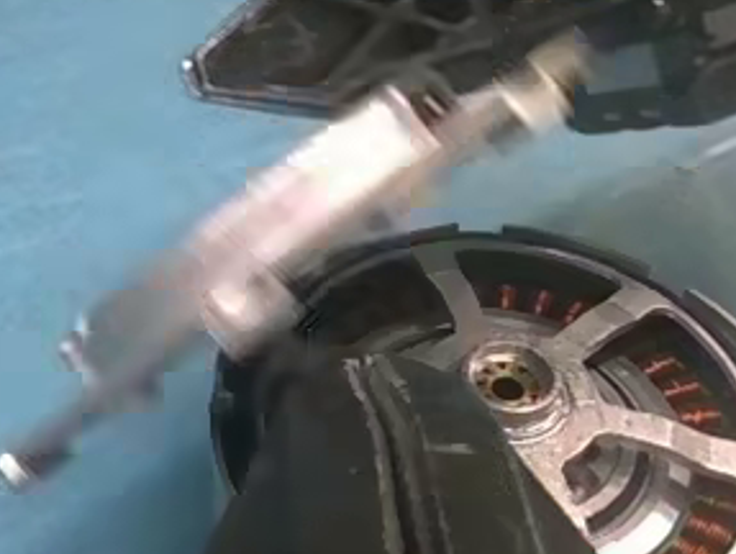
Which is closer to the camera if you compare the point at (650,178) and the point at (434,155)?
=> point at (434,155)
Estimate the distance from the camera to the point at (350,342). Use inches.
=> 7
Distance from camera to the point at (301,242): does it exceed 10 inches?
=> No
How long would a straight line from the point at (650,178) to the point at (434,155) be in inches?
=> 7
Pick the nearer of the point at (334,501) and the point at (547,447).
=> point at (334,501)
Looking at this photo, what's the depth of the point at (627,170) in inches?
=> 11
